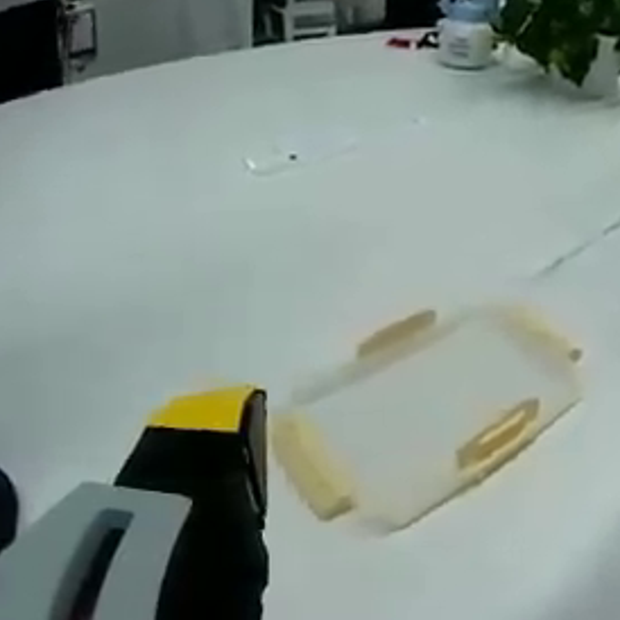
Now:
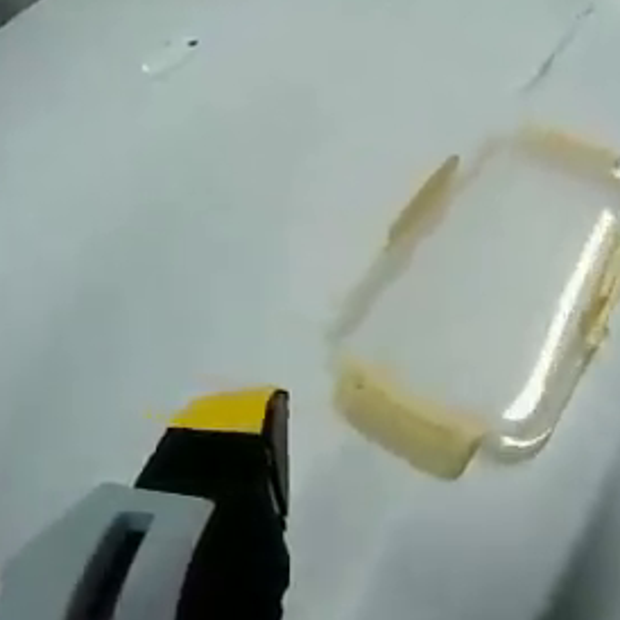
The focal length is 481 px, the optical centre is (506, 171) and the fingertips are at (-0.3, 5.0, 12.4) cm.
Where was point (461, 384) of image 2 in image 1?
[366, 467]
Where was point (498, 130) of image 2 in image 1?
[488, 303]
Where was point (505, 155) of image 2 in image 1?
[482, 322]
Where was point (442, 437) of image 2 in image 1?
[334, 491]
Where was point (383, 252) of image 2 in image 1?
[355, 359]
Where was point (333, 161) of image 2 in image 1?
[353, 284]
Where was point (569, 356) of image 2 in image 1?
[450, 479]
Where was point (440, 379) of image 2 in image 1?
[353, 455]
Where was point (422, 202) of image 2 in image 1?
[390, 335]
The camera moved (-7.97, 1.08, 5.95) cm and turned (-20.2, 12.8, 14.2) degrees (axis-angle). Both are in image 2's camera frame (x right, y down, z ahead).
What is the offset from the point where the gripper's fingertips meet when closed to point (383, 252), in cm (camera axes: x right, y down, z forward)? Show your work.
In image 1: (355, 359)
Lens distortion: large, but it has little effect on this depth
Corrected for the turn = (355, 359) rotated by (20.2, -12.8, -14.2) degrees = (278, 234)
Parallax in x = 278 - 383 = -105 px
Pixels from centre = 278 - 506 = -228 px
Depth = (focal length * move right - pixels from centre * move ahead) / parallax = (481 * (-7.97) - (-228) * 5.95) / (-105) = (-3833.57 - (-1356.6)) / (-105) = -2476.97 / (-105) = 23.6 cm
Right of the camera ~ -6.2 cm
Down from the camera ~ 4.1 cm
Offset = (right, down, depth) - fingertips = (-6.2, 4.1, 23.6) - (-0.3, 5.0, 12.4) = (-5.9, -0.9, 11.2) cm
Would closing now pinch that exact spot? no
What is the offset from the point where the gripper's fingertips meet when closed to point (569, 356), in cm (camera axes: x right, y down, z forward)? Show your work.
In image 1: (450, 479)
Lens distortion: large, but it has little effect on this depth
Corrected for the turn = (450, 479) rotated by (20.2, -12.8, -14.2) degrees = (404, 300)
Parallax in x = 404 - 569 = -165 px
Pixels from centre = 404 - 506 = -102 px
Depth = (focal length * move right - pixels from centre * move ahead) / parallax = (481 * (-7.97) - (-102) * 5.95) / (-165) = (-3833.57 - (-606.9)) / (-165) = -3226.67 / (-165) = 19.6 cm
Right of the camera ~ 2.7 cm
Down from the camera ~ 8.0 cm
Offset = (right, down, depth) - fingertips = (2.7, 8.0, 19.6) - (-0.3, 5.0, 12.4) = (3.0, 3.0, 7.2) cm
Would closing now pinch that exact spot? no
